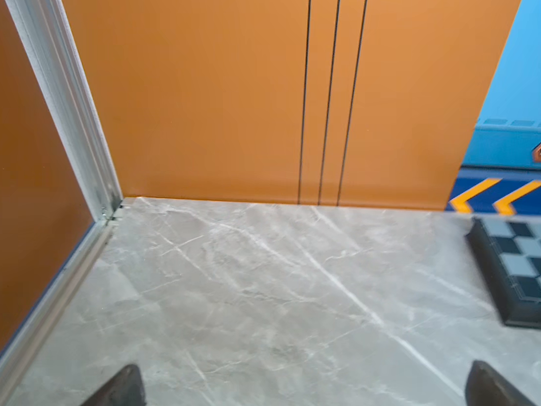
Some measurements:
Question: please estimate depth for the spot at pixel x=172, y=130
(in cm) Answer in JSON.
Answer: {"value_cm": 55.0}

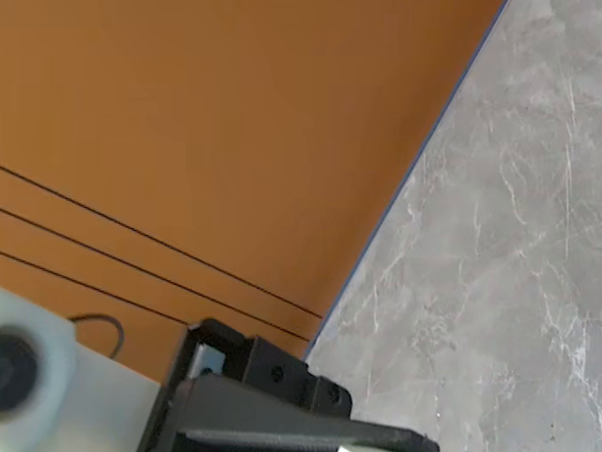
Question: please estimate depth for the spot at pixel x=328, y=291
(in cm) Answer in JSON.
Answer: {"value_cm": 81.5}

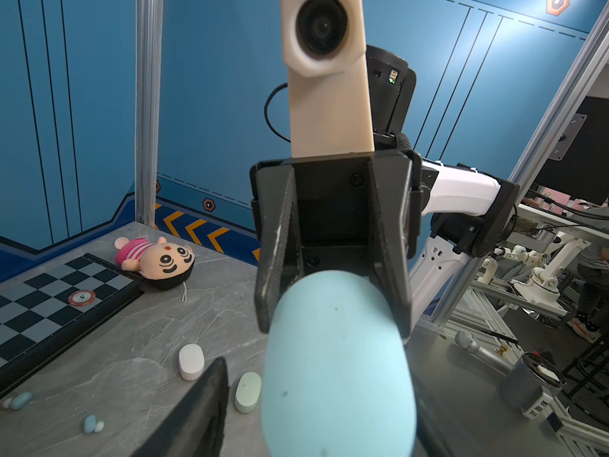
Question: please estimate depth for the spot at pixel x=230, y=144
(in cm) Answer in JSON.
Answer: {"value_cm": 76.0}

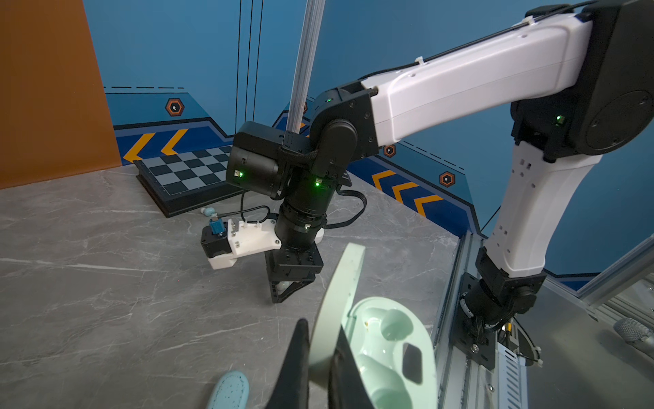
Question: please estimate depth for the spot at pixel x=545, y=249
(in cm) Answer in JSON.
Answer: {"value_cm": 32.7}

